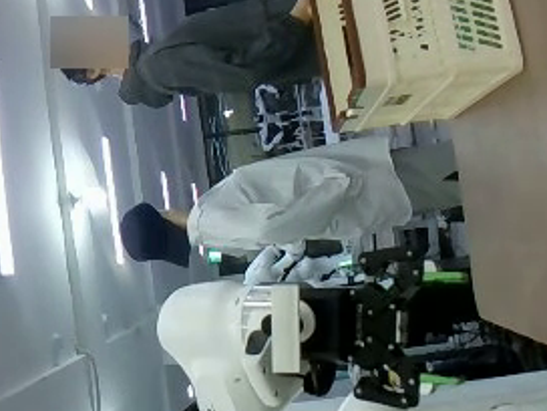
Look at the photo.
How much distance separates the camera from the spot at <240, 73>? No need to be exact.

194 centimetres

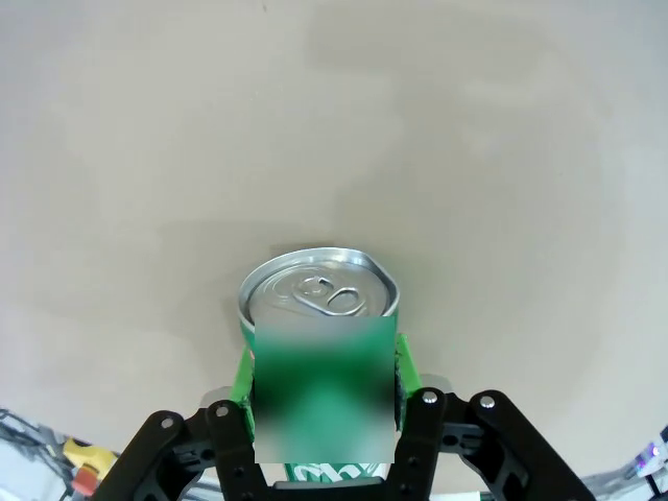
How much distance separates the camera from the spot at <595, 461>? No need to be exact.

25 centimetres

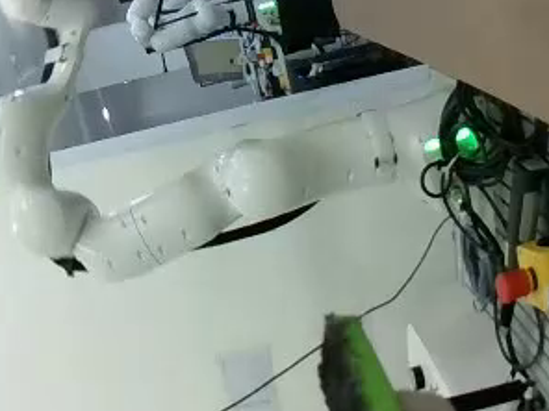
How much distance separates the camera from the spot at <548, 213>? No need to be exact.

81 centimetres

